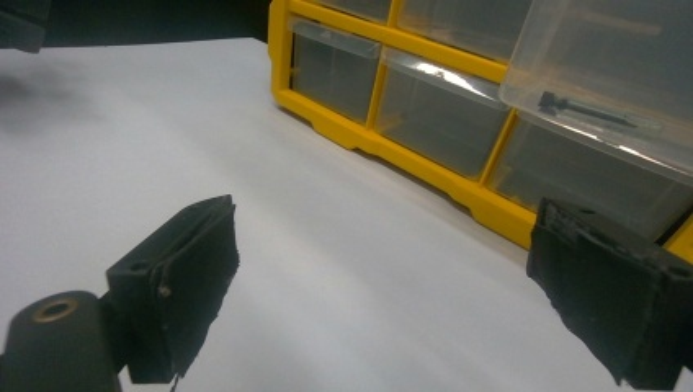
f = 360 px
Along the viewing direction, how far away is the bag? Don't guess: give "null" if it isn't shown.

null

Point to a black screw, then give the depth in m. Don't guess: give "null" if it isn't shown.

585,106, 0.226 m

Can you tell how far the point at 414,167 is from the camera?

0.325 m.

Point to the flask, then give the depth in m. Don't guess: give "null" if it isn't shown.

null

